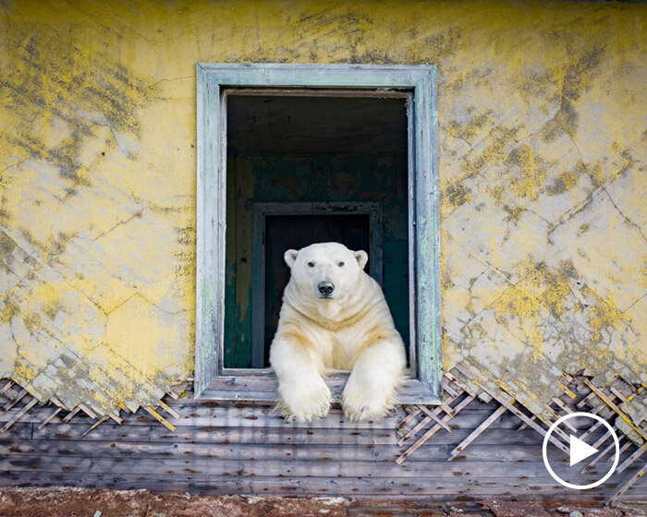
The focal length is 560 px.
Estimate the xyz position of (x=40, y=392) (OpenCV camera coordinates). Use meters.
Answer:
(-1.53, 0.73, 3.02)

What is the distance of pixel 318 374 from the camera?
2861mm

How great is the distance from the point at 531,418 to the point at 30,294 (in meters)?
2.80

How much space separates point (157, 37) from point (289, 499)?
2.63 metres

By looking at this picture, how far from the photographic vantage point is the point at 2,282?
306 centimetres

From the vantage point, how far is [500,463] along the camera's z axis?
9.88ft

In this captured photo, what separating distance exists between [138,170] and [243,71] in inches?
31.1

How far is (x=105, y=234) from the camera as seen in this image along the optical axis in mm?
3066

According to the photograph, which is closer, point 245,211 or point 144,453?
point 144,453

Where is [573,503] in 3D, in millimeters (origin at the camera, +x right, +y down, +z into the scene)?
(1340, 1316, 2998)

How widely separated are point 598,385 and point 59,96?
334 cm

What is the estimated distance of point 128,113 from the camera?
10.1 feet

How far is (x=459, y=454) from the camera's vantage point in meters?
3.01

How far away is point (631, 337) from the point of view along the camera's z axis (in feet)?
9.93

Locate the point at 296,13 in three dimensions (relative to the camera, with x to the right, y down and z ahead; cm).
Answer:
(-15, -137, 311)

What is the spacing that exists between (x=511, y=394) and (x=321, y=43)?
85.8 inches

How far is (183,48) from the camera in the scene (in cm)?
309

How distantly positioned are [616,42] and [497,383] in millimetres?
2005

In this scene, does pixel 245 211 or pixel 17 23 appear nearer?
pixel 17 23

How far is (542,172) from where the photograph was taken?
3078 millimetres
